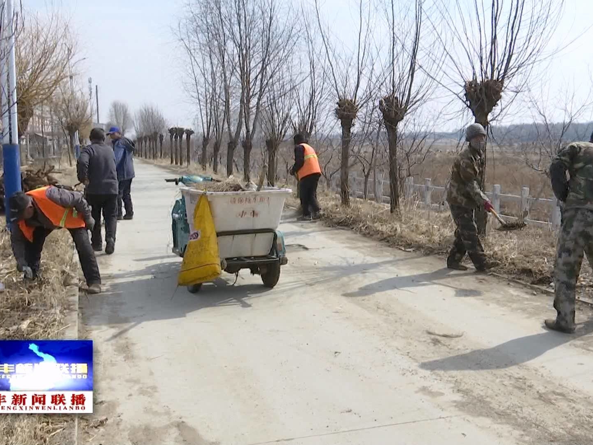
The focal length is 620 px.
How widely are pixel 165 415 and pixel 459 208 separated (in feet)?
16.0

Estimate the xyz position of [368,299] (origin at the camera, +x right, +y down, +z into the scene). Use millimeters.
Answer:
(788, 840, 6740)

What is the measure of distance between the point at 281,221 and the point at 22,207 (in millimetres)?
7114

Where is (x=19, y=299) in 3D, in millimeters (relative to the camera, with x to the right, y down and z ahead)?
(-2618, 729, 5934)

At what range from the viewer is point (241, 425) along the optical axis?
3881 mm

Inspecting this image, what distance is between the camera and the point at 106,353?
5.15 meters

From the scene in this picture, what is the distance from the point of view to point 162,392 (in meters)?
4.38

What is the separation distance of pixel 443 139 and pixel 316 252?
865cm

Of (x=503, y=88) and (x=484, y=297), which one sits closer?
(x=484, y=297)

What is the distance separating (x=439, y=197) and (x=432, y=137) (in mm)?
6210

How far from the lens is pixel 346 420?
3.91 meters

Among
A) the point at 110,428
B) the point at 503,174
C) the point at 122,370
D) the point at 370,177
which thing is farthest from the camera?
the point at 503,174

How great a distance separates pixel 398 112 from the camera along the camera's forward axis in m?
11.8

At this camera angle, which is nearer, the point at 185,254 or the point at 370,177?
the point at 185,254

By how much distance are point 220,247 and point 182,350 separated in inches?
65.6

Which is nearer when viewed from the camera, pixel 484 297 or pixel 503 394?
pixel 503 394

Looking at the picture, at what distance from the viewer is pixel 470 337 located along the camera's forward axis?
546 cm

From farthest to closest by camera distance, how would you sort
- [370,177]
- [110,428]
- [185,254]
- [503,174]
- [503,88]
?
[503,174], [370,177], [503,88], [185,254], [110,428]

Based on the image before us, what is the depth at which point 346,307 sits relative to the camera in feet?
21.1

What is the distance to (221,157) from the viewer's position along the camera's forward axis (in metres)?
41.4

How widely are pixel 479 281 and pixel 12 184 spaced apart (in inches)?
254

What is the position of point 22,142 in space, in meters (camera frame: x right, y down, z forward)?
(-11.55, -3.36, 26.48)

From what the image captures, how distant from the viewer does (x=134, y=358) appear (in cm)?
504
